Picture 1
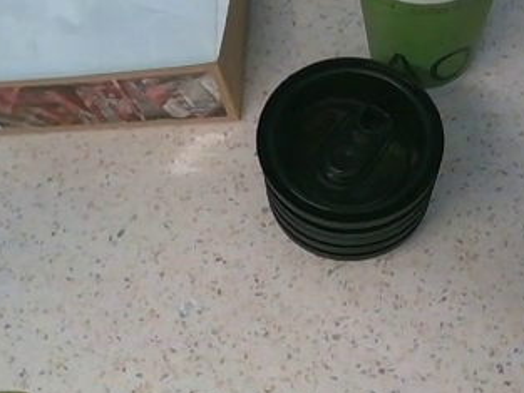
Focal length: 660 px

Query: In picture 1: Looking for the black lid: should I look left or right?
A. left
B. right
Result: B
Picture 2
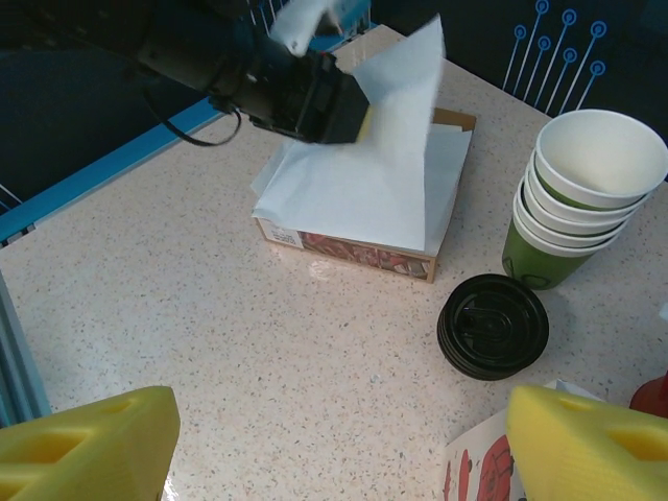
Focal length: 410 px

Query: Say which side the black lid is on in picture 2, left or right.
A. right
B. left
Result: A
